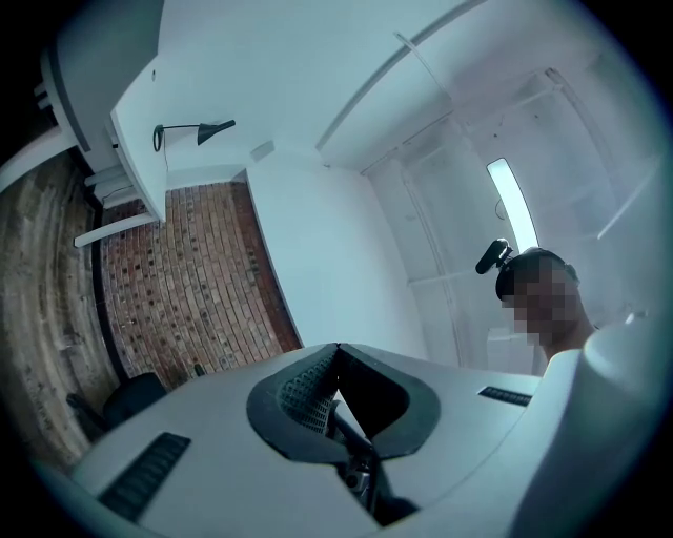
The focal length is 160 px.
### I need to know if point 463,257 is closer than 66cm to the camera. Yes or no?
No.

